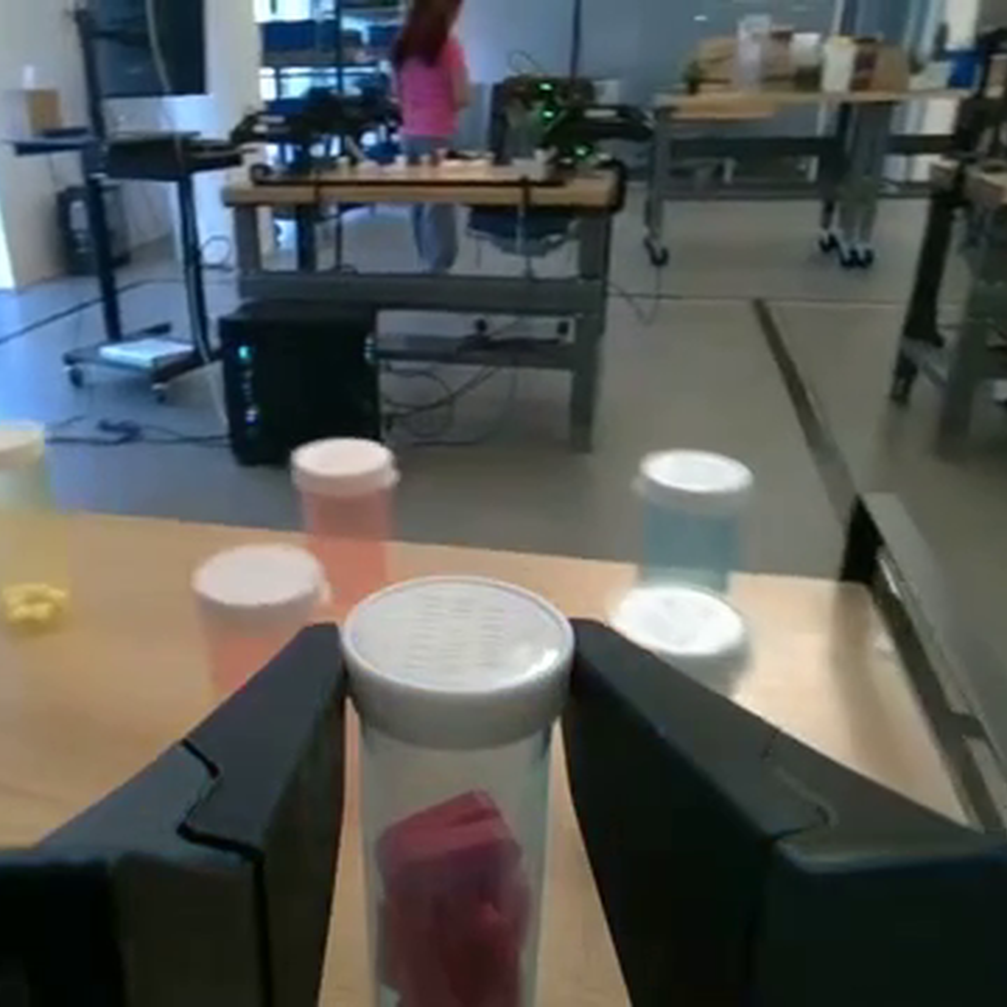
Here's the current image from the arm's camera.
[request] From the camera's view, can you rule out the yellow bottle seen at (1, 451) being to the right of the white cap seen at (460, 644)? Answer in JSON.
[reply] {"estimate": "yes"}
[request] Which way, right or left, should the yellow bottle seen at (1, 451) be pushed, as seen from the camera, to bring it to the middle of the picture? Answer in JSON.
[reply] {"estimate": "right"}
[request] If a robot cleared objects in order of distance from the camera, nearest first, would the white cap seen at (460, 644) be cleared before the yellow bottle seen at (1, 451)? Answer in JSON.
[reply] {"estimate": "yes"}
